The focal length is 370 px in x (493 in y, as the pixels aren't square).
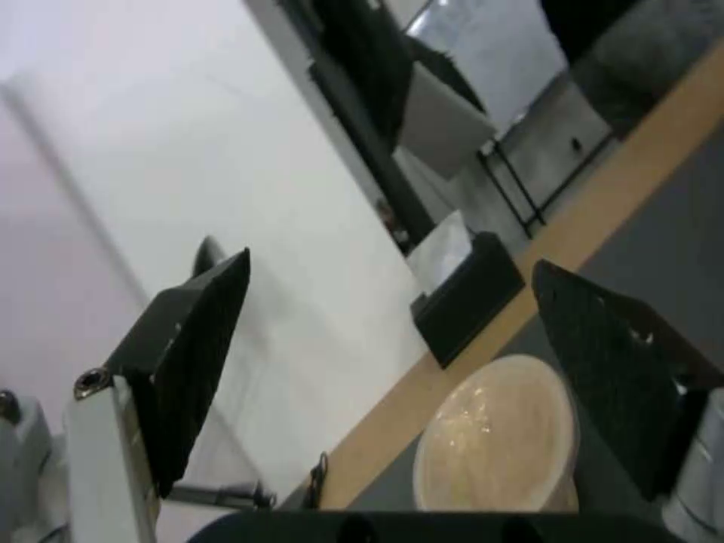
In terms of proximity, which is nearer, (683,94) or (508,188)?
(683,94)

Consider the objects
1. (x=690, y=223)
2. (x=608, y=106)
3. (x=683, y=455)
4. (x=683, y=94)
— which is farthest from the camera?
(x=608, y=106)

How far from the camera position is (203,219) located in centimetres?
85.3

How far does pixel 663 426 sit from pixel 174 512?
41.11 inches

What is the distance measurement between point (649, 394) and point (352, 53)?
0.939m

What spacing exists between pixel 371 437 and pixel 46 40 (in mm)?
985

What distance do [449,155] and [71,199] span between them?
5.257 ft

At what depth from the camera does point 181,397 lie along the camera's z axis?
0.088m

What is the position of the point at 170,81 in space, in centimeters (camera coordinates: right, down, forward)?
(-43.4, -33.0, 82.5)

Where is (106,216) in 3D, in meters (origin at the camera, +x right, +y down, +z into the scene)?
(-0.596, -0.104, 0.850)

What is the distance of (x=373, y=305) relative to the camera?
83.6cm

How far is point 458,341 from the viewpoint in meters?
0.672

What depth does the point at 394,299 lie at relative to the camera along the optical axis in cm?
82.9

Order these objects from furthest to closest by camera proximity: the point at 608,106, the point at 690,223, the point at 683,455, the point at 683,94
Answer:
the point at 608,106 → the point at 683,94 → the point at 690,223 → the point at 683,455

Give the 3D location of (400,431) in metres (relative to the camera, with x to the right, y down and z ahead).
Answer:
(0.069, 0.208, 0.652)

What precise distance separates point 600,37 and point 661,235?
742 mm

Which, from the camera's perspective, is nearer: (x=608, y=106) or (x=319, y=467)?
(x=319, y=467)

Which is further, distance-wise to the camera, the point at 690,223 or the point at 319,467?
the point at 319,467

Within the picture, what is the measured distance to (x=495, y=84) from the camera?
100.01 inches

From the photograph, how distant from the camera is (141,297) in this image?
34.19 inches

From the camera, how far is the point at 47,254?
841mm

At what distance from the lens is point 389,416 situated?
0.733 metres
